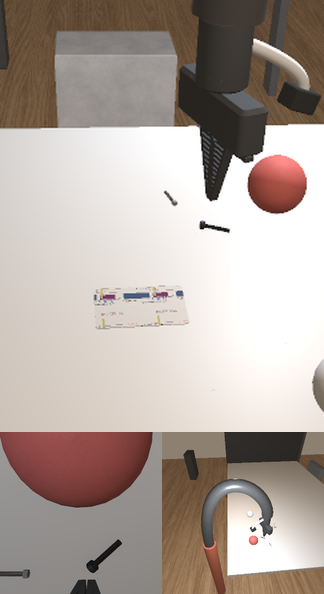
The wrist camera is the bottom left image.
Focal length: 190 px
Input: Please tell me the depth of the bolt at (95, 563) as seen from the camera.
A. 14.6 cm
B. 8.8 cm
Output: A.
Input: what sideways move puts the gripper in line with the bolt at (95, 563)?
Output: Right 0.4 cm.
